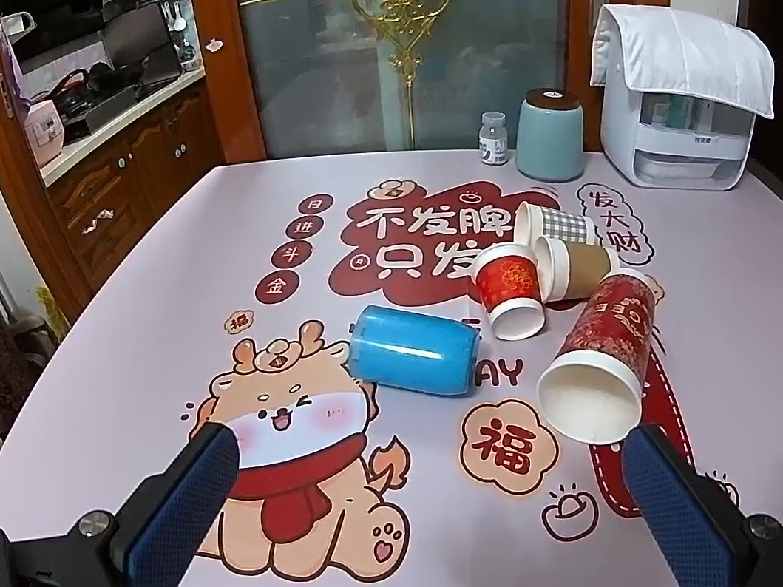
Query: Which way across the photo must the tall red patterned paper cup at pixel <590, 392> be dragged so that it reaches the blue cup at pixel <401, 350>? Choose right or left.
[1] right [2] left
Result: 2
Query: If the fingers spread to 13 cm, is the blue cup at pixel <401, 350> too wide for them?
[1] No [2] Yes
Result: 1
